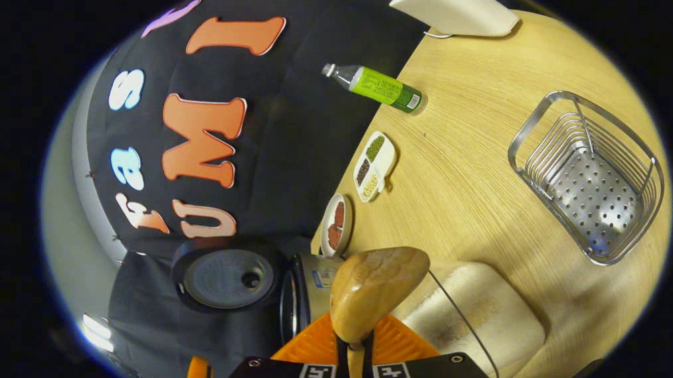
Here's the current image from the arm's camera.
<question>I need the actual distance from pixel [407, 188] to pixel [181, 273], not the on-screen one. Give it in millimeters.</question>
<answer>442</answer>
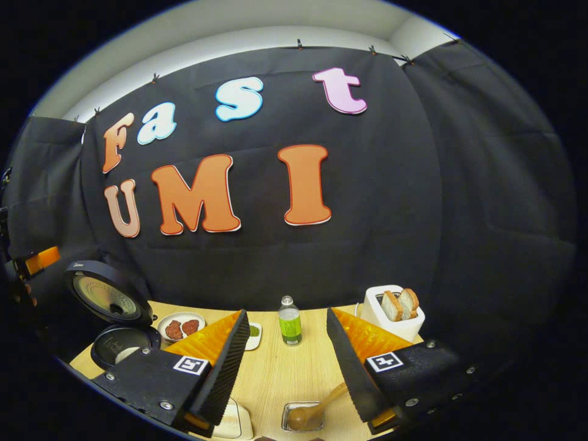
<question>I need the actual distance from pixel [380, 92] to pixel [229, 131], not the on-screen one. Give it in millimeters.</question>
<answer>608</answer>
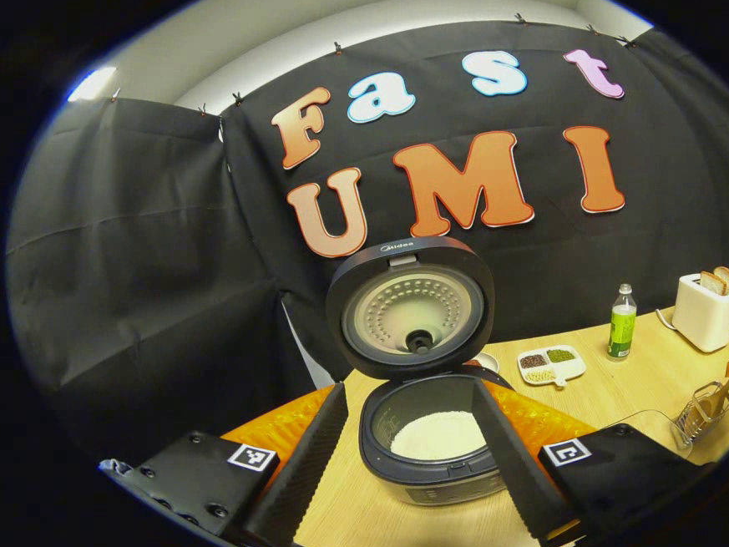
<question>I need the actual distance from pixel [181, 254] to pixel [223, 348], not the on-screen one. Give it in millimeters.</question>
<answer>380</answer>
